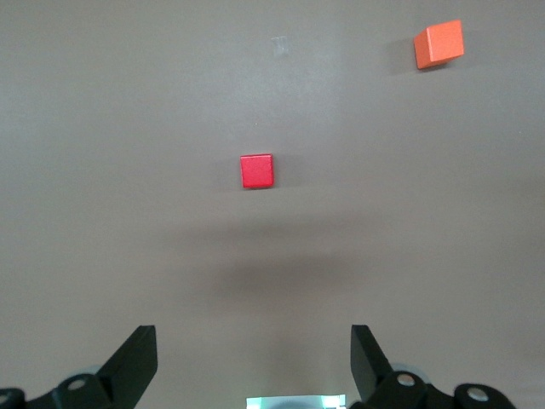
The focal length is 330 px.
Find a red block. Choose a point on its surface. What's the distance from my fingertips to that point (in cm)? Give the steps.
Where the fingertips would meet: pixel (254, 333), depth ≈ 16.4 cm
Red block: pixel (257, 170), depth ≈ 51.1 cm
Ahead = object depth - fingertip depth = 51.1 - 16.4 = 34.7 cm
Right of the fingertips ≈ -1.7 cm
Down from the fingertips ≈ -12.0 cm
Distance = √(ahead² + right² + down²) = √(34.7² + (-1.7)² + (-12.0)²) = 36.8 cm
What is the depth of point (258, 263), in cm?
59.1
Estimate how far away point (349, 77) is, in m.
0.529
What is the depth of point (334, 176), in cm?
56.1
